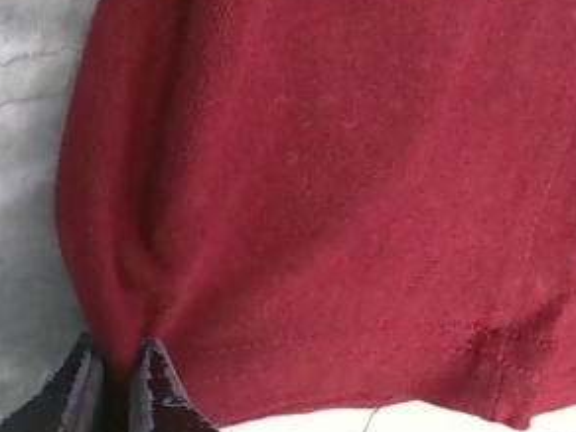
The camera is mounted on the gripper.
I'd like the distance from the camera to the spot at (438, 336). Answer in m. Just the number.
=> 0.19
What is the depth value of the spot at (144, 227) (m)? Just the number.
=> 0.13
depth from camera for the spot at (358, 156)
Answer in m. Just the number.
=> 0.15
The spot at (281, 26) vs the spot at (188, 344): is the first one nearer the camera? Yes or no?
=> Yes.
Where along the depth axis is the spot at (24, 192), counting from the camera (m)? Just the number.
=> 0.12
